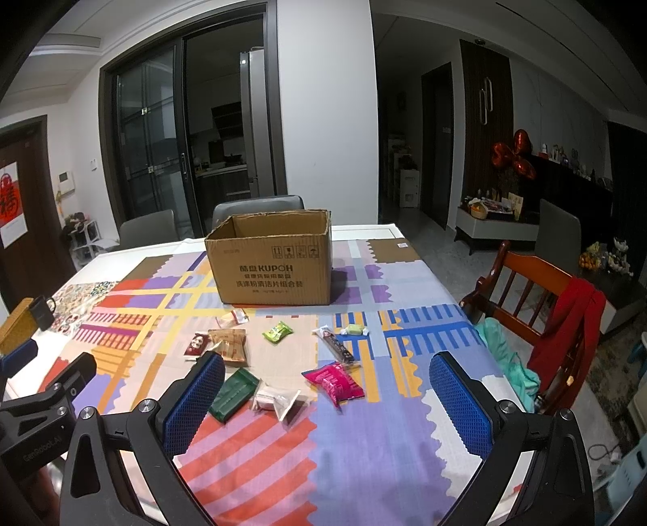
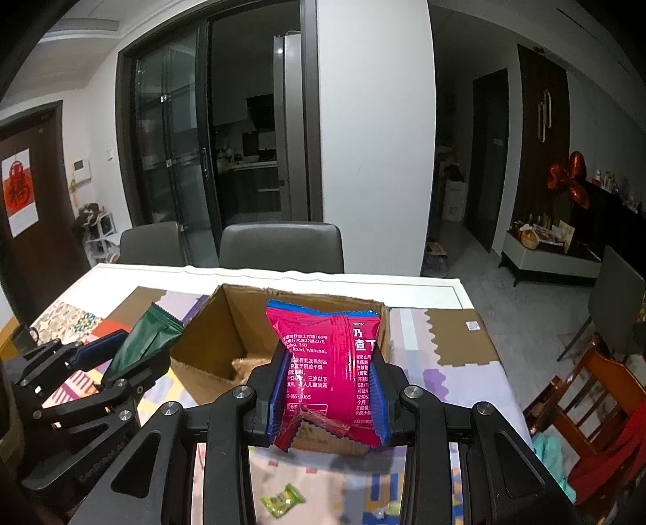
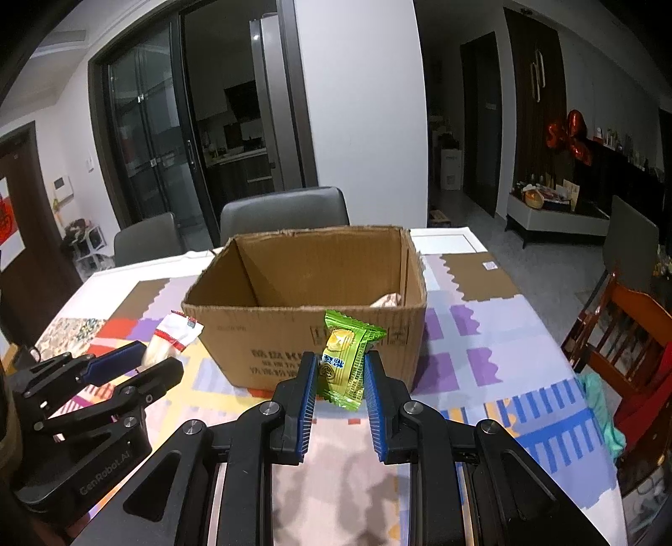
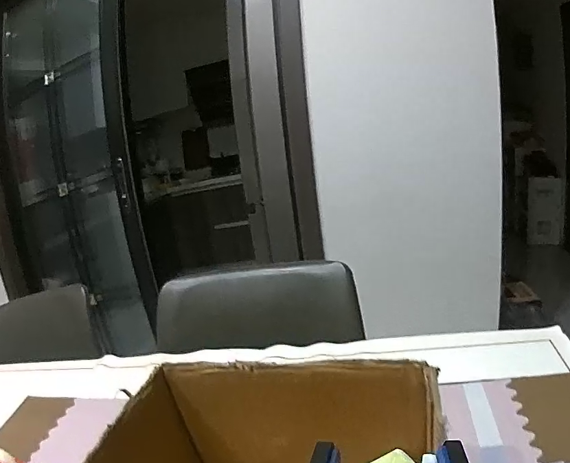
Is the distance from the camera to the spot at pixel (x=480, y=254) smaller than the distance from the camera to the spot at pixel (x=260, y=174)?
Yes
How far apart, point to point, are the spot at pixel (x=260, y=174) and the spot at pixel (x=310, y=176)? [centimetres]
Around 30.5 centimeters
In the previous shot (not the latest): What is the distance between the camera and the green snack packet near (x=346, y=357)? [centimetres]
Around 11.5 centimeters
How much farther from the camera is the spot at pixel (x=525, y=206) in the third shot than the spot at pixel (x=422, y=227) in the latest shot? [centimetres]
37.0 centimeters
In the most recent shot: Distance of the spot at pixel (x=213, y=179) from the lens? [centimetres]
Around 354.6 centimeters
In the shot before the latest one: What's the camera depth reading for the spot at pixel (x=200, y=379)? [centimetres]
Around 32.9 centimeters
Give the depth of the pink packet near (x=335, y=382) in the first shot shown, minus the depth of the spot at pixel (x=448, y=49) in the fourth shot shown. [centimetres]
-87.0 centimeters
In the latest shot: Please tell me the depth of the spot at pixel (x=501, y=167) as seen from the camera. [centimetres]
Around 122.0 centimeters
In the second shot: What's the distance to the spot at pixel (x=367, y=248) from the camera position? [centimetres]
Around 143.6 centimeters
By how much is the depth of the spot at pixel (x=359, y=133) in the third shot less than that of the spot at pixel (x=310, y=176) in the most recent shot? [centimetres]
23.6 centimeters
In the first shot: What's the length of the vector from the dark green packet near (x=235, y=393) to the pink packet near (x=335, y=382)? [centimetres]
Around 14.4 centimeters
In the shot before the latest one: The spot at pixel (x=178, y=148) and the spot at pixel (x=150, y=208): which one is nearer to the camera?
The spot at pixel (x=178, y=148)
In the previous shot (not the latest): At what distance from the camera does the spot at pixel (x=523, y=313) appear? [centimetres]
Around 35.9 centimeters
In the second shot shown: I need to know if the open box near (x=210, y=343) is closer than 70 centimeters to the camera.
Yes
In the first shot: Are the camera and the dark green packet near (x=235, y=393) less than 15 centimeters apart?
No
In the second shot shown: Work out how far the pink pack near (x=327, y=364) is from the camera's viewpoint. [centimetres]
Around 9.5 centimeters
